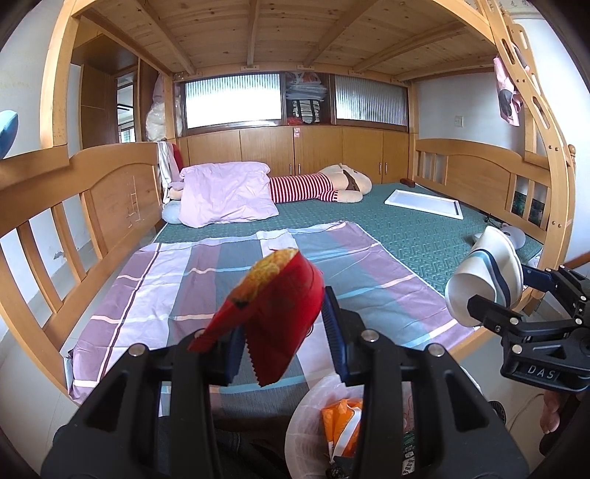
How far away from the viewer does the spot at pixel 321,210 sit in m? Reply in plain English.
Its depth is about 1.19 m.
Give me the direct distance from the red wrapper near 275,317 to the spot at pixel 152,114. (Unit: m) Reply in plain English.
I get 1.80 m.
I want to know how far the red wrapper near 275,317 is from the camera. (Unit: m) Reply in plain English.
That's 0.09 m.
